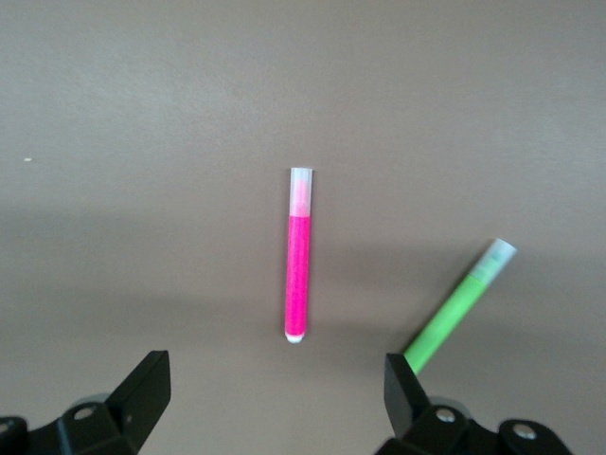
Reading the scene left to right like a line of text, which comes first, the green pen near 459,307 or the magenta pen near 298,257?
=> the magenta pen
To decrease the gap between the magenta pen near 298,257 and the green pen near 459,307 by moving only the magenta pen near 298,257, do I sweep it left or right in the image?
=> right
